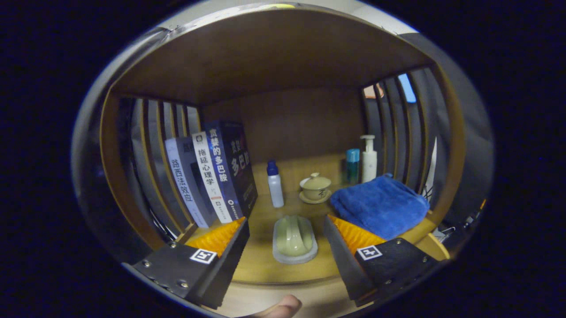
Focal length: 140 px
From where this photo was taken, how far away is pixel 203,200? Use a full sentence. In camera coordinates, pixel 203,200 has a depth of 32.8 cm.
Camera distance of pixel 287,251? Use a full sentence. The range from the camera to pixel 287,251 is 20.1 cm.
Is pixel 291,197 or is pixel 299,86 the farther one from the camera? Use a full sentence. Of pixel 291,197 and pixel 299,86, the more distant from the viewpoint is pixel 291,197.
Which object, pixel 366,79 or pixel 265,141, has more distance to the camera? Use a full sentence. Of the pair pixel 366,79 and pixel 265,141, the one farther out is pixel 265,141.
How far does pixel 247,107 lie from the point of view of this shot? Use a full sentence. The distance from the camera to pixel 247,107 is 44.4 cm.
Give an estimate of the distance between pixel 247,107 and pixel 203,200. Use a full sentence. From pixel 247,107 to pixel 203,200 it is 36.1 cm.
